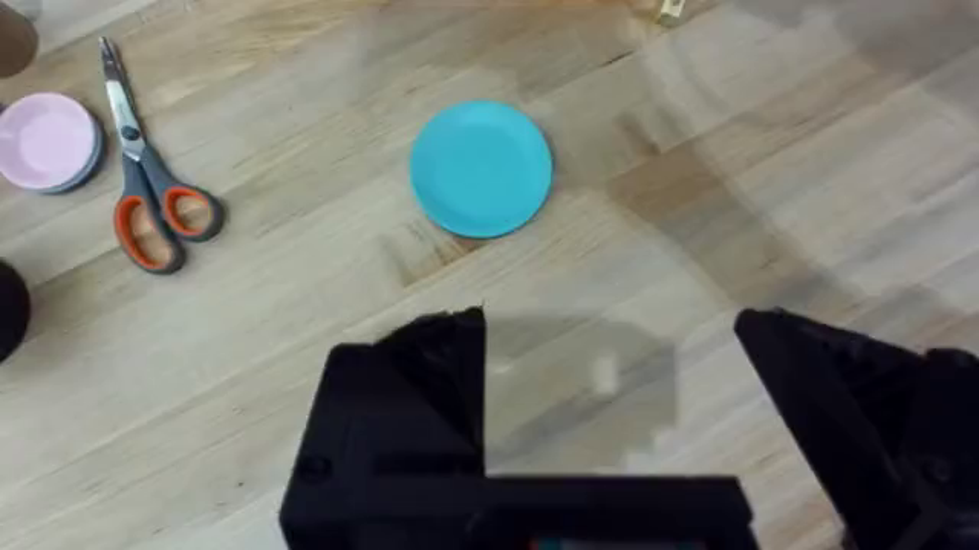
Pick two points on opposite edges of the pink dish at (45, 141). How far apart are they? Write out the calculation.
Real size ≈ 8.3 cm
Opposite edges: (52, 92), (52, 193)
Size in pixels = 193 - 92 = 101 px
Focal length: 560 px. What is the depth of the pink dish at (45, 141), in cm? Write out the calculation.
Depth = focal length · real size / size in pixels = 560 · 8.3 / 101 = 46.0 cm
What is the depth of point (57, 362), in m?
0.432
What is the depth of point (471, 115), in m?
0.459
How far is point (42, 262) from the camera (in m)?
0.444
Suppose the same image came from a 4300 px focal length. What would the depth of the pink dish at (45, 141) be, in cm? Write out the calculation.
Depth = focal length · real size / size in pixels = 4300 · 8.3 / 101 = 353.4 cm
